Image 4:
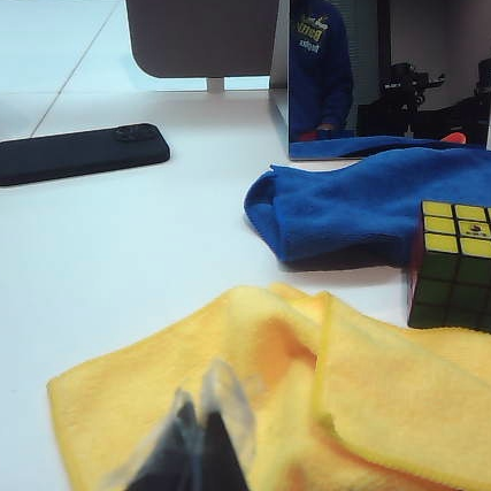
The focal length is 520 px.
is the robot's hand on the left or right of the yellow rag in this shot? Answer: Left
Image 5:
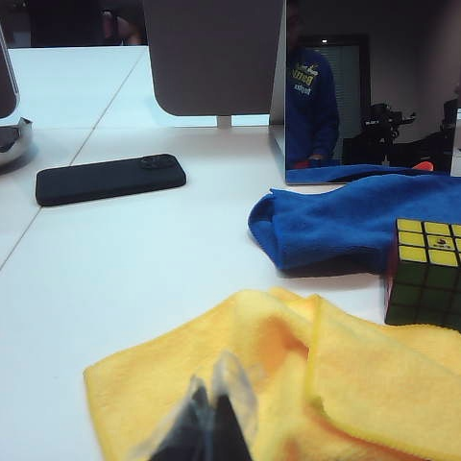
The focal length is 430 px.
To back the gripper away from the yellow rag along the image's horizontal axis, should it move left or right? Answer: Left
